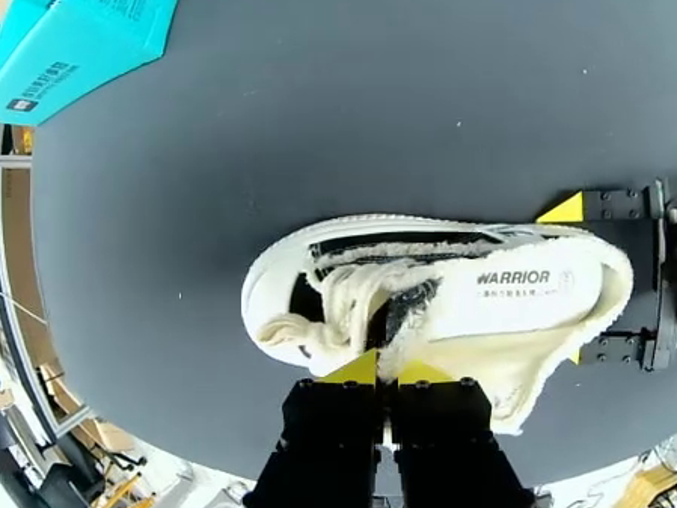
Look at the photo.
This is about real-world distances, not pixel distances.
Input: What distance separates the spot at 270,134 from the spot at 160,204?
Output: 0.125 meters or so.
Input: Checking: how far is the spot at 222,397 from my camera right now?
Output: 0.278 meters from the camera.
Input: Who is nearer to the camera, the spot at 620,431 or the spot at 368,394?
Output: Closer: the spot at 368,394
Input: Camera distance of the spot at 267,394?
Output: About 0.265 meters.
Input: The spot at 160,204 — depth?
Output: The camera is 0.258 meters from the spot at 160,204.
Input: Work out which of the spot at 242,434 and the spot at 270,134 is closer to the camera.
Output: The spot at 270,134, I think.
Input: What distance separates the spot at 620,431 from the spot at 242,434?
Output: roughly 0.405 meters
